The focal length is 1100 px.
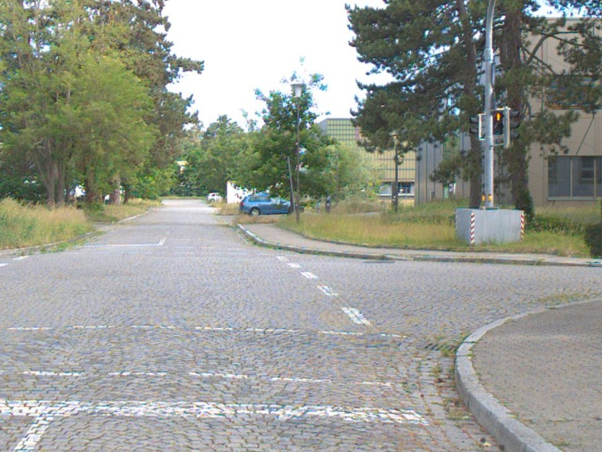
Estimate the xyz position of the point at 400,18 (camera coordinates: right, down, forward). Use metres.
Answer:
(3.91, -7.81, 43.71)

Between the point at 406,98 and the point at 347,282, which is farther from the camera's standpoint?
the point at 406,98

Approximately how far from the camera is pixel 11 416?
759cm

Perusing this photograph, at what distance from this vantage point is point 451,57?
4184cm

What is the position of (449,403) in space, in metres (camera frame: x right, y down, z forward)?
(1.16, 1.32, 8.74)

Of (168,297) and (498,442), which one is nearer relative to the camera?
(498,442)

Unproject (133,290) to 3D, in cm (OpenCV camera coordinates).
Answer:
(-256, 94, 1671)

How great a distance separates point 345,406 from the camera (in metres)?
8.33

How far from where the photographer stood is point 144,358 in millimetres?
10230

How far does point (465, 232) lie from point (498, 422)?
22025 millimetres

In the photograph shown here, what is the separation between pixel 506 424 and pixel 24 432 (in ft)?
10.5

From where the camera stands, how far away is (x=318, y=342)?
1179 centimetres

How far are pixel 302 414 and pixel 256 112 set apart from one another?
48.7m

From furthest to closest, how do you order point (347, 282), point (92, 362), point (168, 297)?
point (347, 282)
point (168, 297)
point (92, 362)

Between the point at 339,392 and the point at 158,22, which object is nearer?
the point at 339,392

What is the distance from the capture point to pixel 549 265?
23489mm

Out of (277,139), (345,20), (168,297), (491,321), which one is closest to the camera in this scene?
(491,321)

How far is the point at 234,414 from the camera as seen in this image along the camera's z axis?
7.88 meters

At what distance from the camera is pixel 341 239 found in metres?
33.1

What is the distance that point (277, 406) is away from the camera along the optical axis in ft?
27.1

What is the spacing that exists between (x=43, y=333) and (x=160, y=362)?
2177mm

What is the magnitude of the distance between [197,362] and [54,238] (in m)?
23.2

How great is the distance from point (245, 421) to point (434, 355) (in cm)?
394
